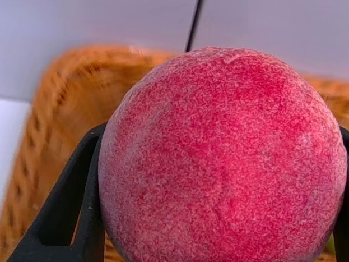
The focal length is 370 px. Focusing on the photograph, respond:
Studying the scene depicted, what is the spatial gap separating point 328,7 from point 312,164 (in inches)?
5.66

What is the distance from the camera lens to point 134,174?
0.297 feet

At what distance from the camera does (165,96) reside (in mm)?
94

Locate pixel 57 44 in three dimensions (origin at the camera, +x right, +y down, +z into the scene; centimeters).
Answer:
(-7.7, -5.7, 24.7)

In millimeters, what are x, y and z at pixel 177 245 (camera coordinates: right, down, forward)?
(1, 27, 84)

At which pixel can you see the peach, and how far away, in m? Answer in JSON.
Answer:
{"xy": [221, 176], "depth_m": 0.084}

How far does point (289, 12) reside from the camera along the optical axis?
0.681 feet

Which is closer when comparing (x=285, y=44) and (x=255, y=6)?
(x=255, y=6)

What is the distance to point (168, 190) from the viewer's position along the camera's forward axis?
86mm

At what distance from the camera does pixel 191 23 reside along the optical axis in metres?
0.221

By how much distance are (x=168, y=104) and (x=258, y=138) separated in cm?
2.4

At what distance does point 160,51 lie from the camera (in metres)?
0.240

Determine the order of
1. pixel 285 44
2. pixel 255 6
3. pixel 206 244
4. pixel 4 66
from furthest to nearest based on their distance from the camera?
pixel 4 66
pixel 285 44
pixel 255 6
pixel 206 244

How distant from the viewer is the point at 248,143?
0.087 metres

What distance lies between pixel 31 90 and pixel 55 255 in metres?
0.239

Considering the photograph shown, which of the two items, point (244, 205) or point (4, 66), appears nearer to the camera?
point (244, 205)

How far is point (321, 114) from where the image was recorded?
0.097 meters

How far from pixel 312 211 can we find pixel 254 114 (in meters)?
0.028
